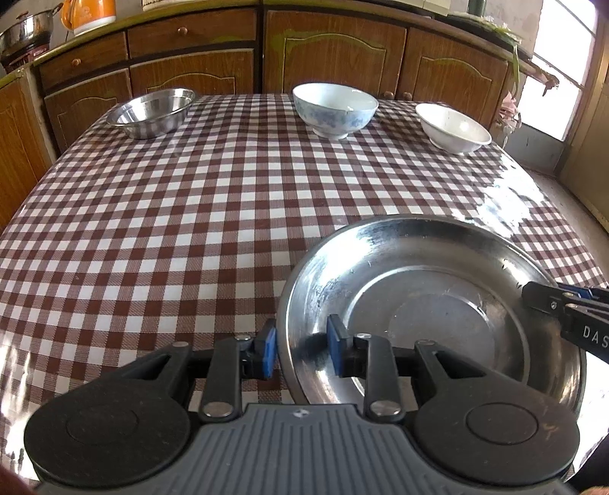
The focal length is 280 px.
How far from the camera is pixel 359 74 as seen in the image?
63.9 cm

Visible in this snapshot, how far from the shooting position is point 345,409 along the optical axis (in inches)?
2.38

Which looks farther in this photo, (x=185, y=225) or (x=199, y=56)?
(x=199, y=56)

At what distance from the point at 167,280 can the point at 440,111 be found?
55.3 centimetres

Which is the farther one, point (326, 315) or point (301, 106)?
point (301, 106)

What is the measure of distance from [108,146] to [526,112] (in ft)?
7.160

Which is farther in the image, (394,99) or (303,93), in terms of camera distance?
(394,99)

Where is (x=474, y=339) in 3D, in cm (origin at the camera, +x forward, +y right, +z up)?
(16.6, 11.9, -5.6)

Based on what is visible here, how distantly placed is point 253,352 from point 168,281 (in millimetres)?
150

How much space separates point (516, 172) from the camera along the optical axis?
1.339ft

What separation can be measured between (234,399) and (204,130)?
0.442 m

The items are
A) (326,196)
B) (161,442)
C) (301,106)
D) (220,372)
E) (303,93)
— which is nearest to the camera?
(161,442)

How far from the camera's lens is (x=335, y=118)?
0.345m

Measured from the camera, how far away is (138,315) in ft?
0.647

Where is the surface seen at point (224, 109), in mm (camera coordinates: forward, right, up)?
(460, -145, 277)

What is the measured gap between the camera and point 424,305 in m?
0.184

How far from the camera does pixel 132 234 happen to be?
9.96 inches

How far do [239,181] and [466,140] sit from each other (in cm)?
35.5

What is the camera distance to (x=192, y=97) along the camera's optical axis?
410mm

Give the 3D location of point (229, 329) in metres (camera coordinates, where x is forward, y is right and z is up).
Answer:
(0.197, -0.053, -0.052)

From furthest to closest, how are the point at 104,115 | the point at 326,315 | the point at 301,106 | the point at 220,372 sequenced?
the point at 104,115, the point at 301,106, the point at 326,315, the point at 220,372

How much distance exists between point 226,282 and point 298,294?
9.0 centimetres

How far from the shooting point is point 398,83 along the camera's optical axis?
25.77 inches
